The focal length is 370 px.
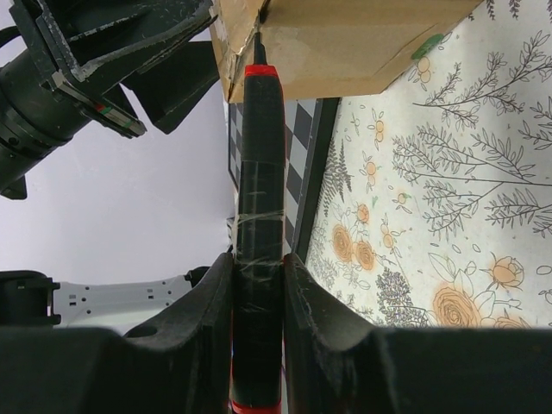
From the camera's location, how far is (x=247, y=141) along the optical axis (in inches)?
5.23

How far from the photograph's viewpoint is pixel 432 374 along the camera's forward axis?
3.1 centimetres

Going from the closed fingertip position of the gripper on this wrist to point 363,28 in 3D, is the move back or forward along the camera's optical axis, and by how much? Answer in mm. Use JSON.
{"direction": "forward", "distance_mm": 40}

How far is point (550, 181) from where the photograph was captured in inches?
7.02

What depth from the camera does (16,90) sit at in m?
0.22

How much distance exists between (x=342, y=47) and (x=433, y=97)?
7.3 centimetres

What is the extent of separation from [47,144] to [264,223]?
7.66 inches

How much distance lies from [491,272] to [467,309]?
0.04 metres

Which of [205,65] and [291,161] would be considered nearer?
[205,65]

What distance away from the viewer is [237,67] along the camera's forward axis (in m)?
0.20

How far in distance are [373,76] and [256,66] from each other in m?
0.12

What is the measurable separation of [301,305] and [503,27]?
0.601ft

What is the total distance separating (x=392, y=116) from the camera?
0.28 metres

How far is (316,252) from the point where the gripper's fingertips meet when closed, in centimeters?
30.3

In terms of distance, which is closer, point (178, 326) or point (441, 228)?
point (178, 326)

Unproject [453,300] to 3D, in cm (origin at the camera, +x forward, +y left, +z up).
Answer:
(24.9, -11.7, -6.2)

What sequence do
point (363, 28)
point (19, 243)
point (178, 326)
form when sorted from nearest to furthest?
1. point (178, 326)
2. point (363, 28)
3. point (19, 243)

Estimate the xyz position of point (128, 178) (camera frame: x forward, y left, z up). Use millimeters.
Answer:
(832, 334, 66)

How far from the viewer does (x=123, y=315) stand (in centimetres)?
51.2

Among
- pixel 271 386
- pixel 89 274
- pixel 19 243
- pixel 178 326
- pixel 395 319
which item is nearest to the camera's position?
pixel 178 326

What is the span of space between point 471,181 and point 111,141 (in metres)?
0.76

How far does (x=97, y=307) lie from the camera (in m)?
0.50

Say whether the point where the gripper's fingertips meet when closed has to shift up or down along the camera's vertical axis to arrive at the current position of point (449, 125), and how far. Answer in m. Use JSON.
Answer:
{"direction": "up", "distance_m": 0.069}

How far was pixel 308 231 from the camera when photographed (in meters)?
0.45

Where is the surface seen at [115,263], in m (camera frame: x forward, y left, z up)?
(0.860, 0.380, -0.133)

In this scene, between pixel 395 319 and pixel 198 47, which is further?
pixel 395 319

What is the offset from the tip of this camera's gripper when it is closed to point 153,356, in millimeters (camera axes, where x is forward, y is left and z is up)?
(-108, 7, 3)
